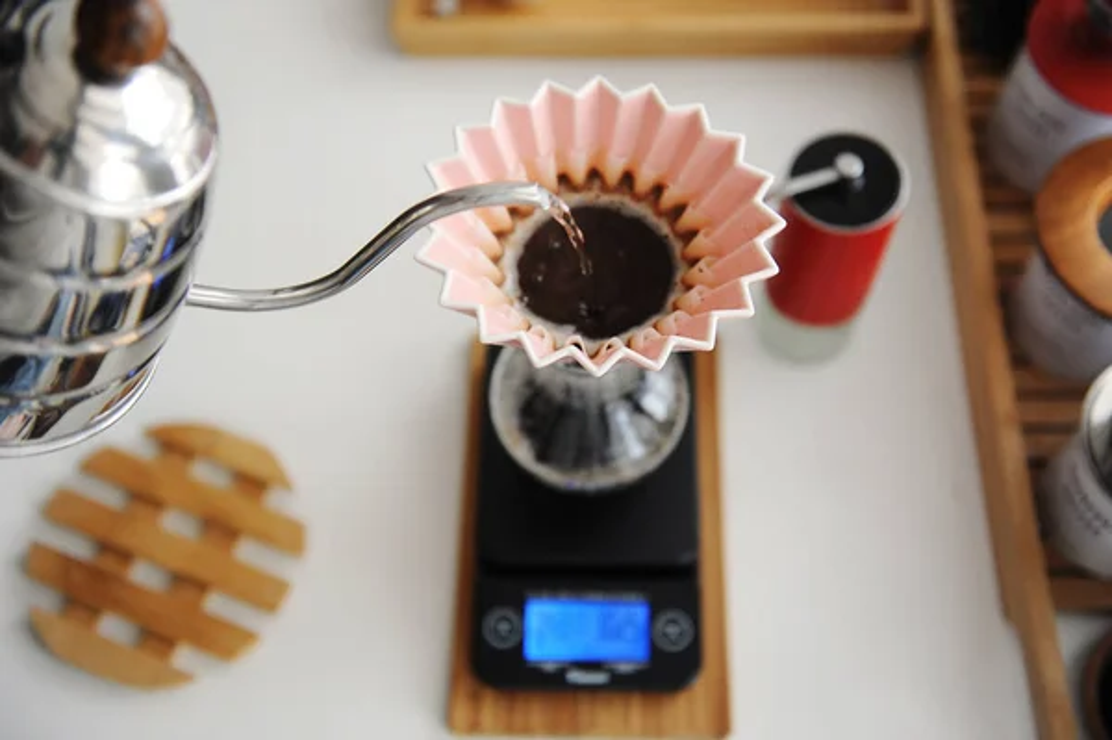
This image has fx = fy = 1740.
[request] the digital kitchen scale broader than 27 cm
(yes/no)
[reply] No.
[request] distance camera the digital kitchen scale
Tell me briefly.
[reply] Around 87.5 cm.
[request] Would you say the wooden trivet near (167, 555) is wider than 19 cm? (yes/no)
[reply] No.
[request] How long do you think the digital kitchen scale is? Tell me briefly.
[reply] Around 18.2 cm long.
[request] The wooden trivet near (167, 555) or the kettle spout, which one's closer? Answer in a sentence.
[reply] I'd say the kettle spout.
